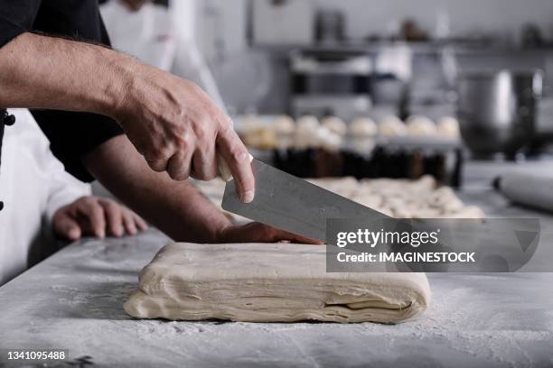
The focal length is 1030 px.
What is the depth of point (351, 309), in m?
1.01
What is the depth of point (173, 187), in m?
1.20
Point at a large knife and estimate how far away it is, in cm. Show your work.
Position in the image: (292, 203)
Edge pixels: (225, 188), (388, 217)
Apparent size = √((388 - 225)² + (217 - 188)²) = 166 px
Physical size ≈ 17.2 cm
Depth = focal length × physical size / apparent size = 1030 × 17.2 / 166 = 106.7 cm
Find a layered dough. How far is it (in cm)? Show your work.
Position in the image: (270, 286)
Edge pixels: (140, 280), (427, 294)
Apparent size = √((427 - 140)² + (294 - 280)²) = 287 px
Physical size ≈ 28.3 cm
Depth = focal length × physical size / apparent size = 1030 × 28.3 / 287 = 101.6 cm
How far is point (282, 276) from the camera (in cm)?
100.6
